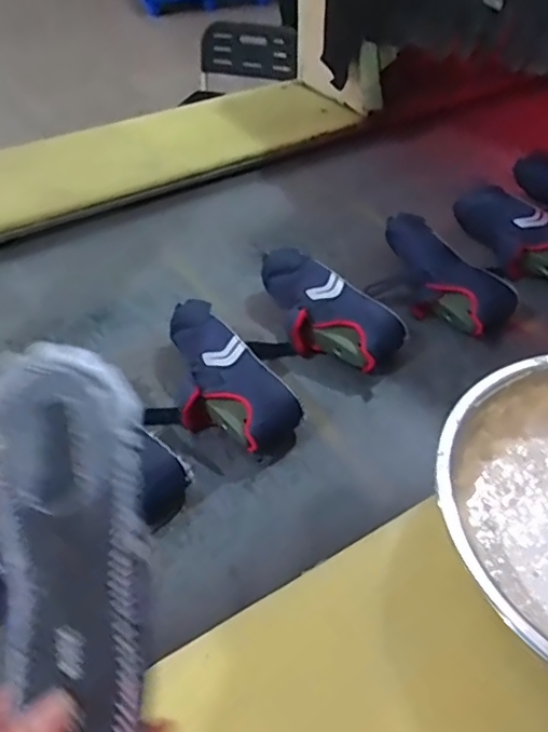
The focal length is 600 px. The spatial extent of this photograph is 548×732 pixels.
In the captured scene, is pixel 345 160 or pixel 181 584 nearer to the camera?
pixel 181 584

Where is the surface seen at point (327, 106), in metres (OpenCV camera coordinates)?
(0.121, -0.586, 1.362)

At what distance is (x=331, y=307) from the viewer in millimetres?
788

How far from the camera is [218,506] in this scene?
0.657 metres

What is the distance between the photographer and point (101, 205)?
1.096 metres

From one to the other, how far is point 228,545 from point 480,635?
0.832 ft

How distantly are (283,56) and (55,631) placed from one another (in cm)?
230.5

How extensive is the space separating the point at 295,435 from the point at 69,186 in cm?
66.5

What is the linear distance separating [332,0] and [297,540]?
3.774 ft

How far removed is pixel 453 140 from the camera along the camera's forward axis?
1265 millimetres

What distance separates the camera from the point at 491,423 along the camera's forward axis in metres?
0.591

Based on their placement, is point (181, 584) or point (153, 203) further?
point (153, 203)

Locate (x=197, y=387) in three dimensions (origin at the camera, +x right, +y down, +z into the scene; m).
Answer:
(-0.089, 0.024, 0.705)

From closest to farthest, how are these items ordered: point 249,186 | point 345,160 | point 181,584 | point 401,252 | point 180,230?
1. point 181,584
2. point 401,252
3. point 180,230
4. point 249,186
5. point 345,160

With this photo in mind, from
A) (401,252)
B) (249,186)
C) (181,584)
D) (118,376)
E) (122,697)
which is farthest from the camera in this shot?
(249,186)

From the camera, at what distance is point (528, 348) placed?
0.843 metres

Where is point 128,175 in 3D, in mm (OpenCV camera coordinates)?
(-265, -348, 1102)

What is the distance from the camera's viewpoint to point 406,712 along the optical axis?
1.519 feet

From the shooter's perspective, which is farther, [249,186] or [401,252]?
[249,186]

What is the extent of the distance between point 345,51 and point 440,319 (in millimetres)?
712

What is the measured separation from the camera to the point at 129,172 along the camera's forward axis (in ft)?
3.622

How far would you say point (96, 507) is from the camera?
33.2cm

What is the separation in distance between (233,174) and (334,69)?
1.121ft
